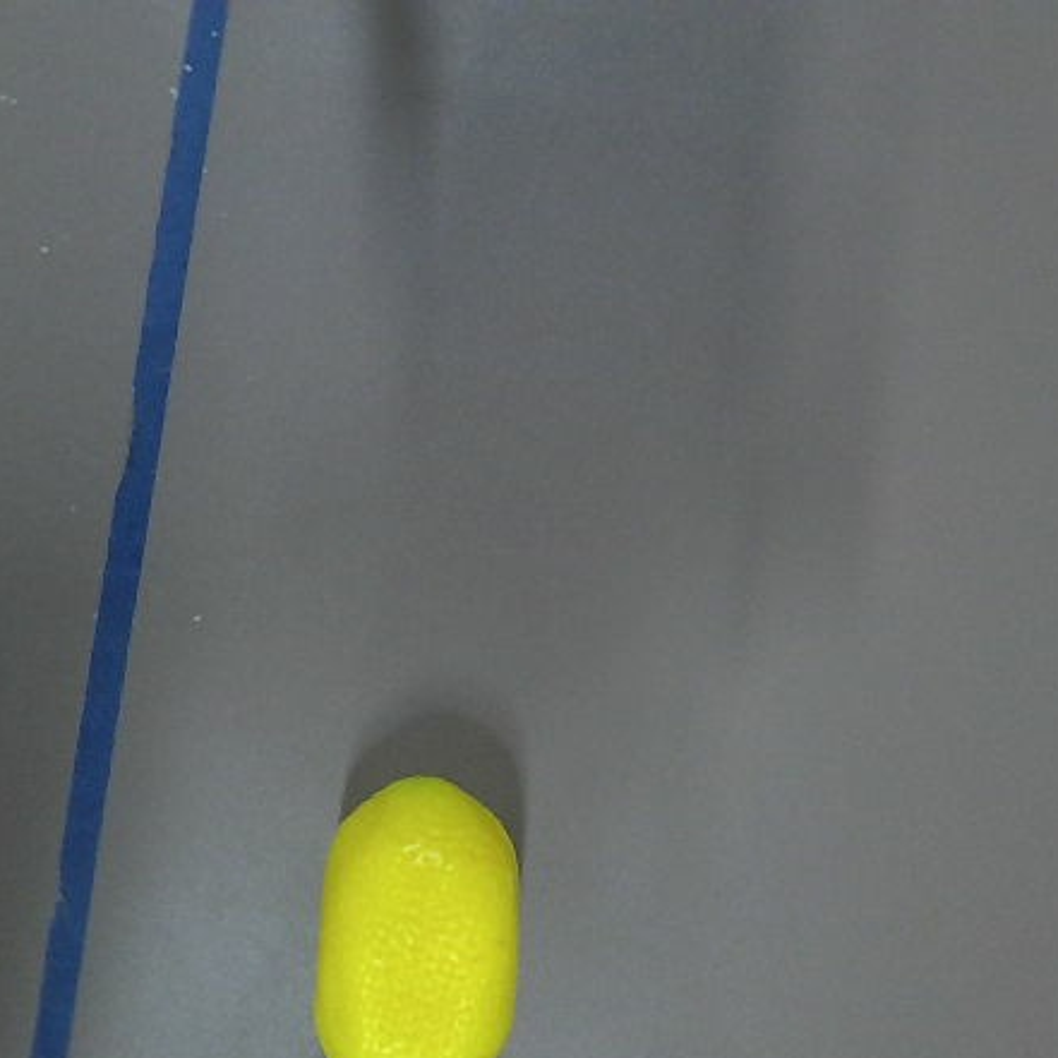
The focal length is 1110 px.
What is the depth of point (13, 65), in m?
0.302
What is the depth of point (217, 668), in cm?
30.7
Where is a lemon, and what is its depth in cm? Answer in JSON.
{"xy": [421, 886], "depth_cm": 27.3}
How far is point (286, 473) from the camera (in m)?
0.307
